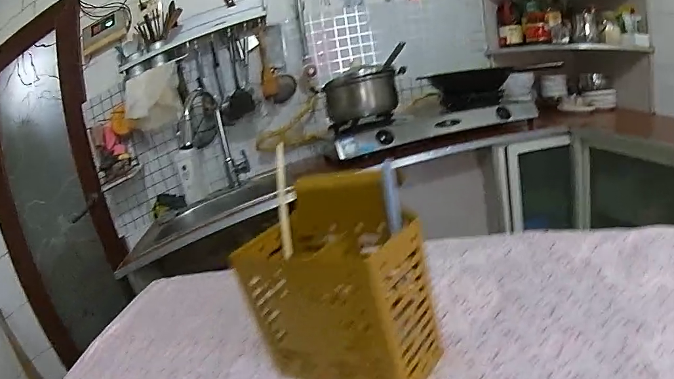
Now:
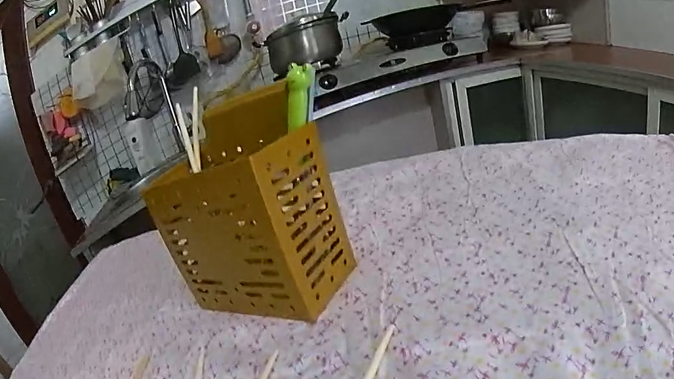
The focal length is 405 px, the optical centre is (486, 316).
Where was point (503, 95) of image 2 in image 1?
[551, 162]
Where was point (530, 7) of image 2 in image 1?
[578, 71]
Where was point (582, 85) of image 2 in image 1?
[629, 157]
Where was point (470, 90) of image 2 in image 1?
[521, 156]
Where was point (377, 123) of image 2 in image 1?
[429, 183]
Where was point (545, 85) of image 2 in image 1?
[593, 155]
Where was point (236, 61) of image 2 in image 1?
[290, 103]
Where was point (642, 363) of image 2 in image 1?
out of view
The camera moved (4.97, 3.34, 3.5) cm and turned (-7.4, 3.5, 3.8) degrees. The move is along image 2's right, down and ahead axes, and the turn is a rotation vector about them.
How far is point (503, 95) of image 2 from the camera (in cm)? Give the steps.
In image 1: (551, 162)
Lens distortion: too large to triangulate
Depth by eye ~ 125.3 cm
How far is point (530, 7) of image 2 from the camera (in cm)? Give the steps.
In image 1: (578, 71)
Lens distortion: too large to triangulate
Depth by eye ~ 152.4 cm
